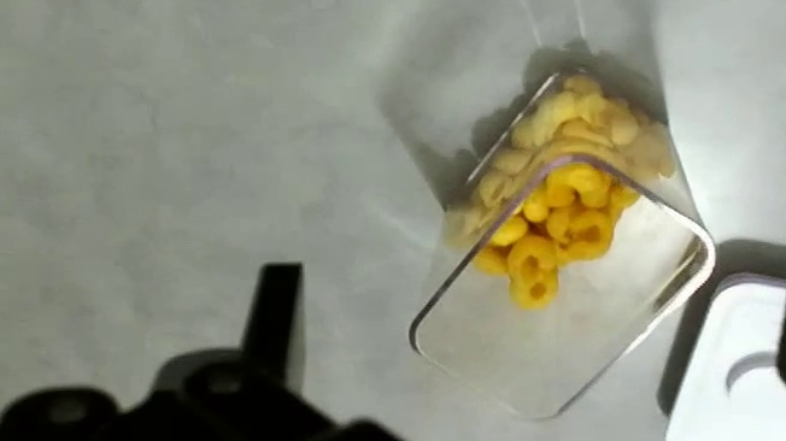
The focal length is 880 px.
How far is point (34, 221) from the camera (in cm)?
70.9
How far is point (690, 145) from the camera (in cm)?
57.7
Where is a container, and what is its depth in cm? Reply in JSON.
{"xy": [526, 329], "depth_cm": 66.5}
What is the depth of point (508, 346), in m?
0.656
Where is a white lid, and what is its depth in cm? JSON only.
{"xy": [746, 431], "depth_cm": 65.9}
